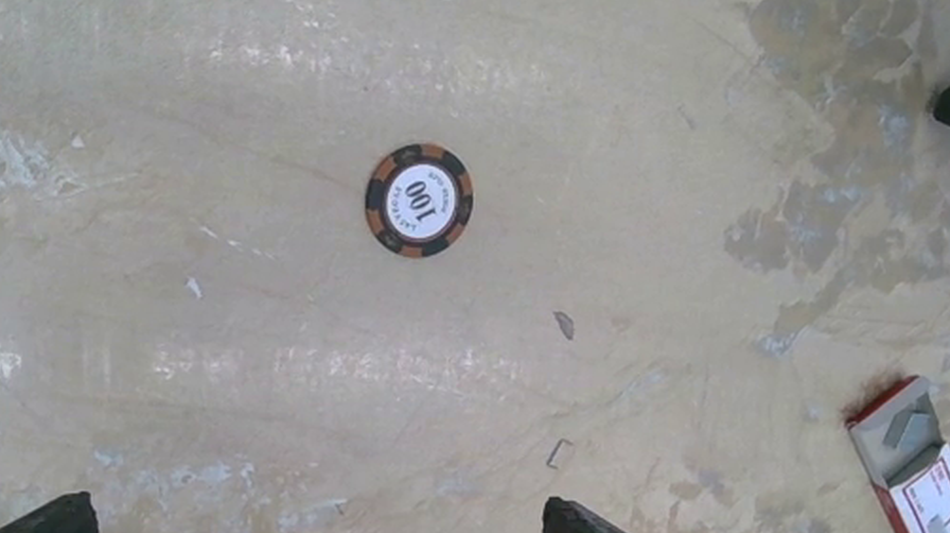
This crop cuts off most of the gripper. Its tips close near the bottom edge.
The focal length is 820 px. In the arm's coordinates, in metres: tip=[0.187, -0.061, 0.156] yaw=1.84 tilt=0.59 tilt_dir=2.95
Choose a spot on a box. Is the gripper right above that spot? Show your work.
Box: pixel (920, 490)
Spot straight below the gripper: (213, 319)
Gap right in the image ≈ 0.352 m
Gap up in the image ≈ -0.111 m
Image right, in the arm's axes = (cos(yaw), sin(yaw)) = (cos(1.84), sin(1.84)) = (-0.266, 0.964)
Image up, in the arm's axes = (-sin(yaw), cos(yaw)) = (-0.964, -0.266)
Move = gap right * image right + gap up * image up = 0.352 * (-0.266, 0.964) + (-0.111) * (-0.964, -0.266) = (0.013, 0.369) m
Target = tip + move = (0.187, -0.061) + (0.013, 0.369) = (0.200, 0.308) m
Length of the move = sqrt(0.013^2 + 0.369^2) = 0.369 m
Lined up (within 0.02 m)? 0.369 >= 0.02, so no
